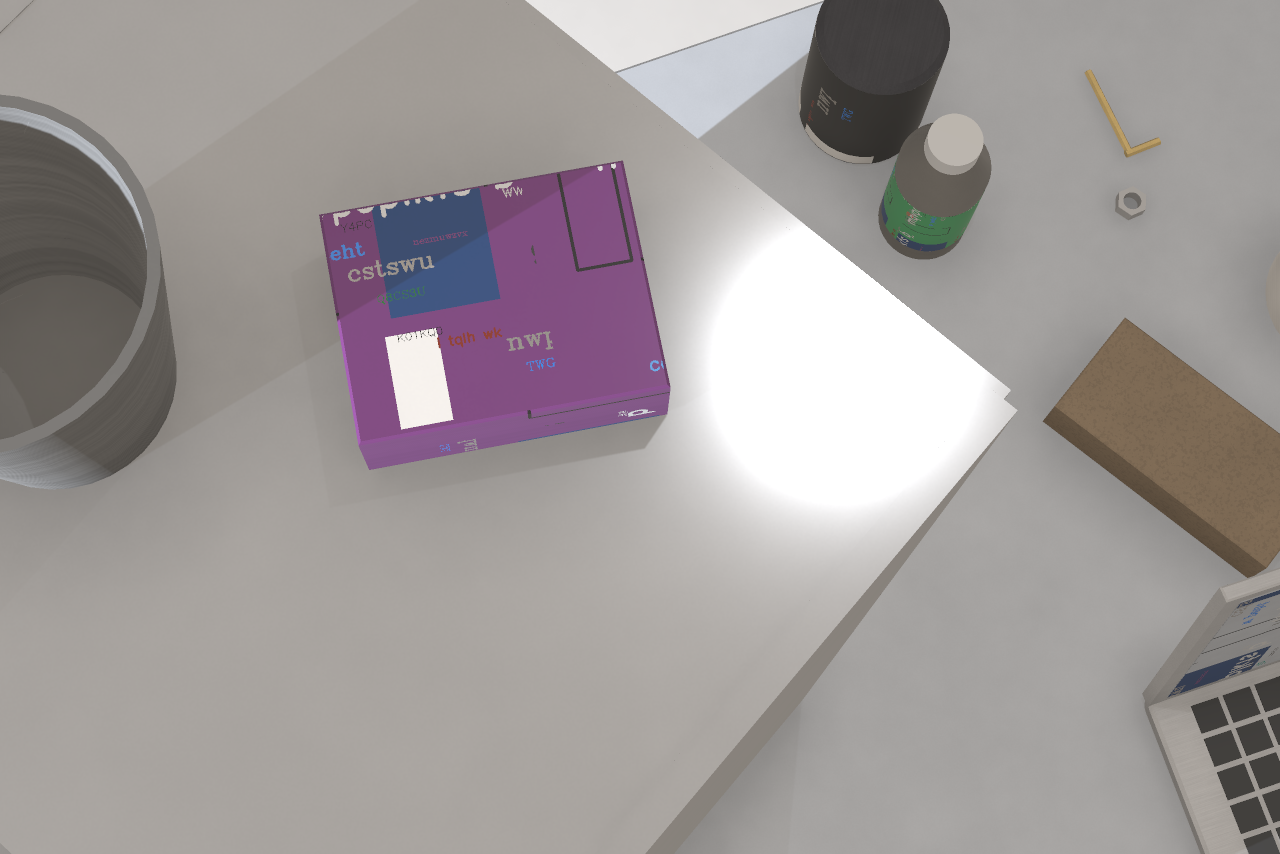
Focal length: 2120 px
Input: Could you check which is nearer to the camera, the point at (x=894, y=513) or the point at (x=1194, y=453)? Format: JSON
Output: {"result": "point at (x=894, y=513)"}
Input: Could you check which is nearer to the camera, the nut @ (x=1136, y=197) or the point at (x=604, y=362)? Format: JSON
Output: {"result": "point at (x=604, y=362)"}
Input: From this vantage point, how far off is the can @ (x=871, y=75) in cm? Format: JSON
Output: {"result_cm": 115.0}
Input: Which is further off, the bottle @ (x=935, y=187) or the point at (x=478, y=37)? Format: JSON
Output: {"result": "bottle @ (x=935, y=187)"}
